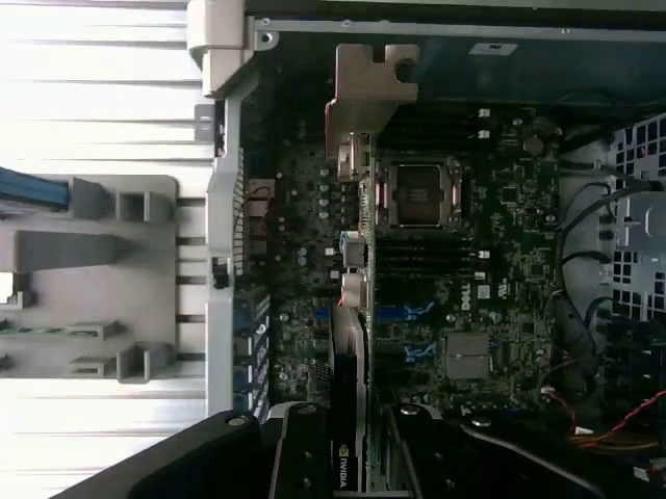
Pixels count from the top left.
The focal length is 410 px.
[INFO] pixel of the CPU socket: <418, 197>
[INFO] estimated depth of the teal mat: No teal mat visible
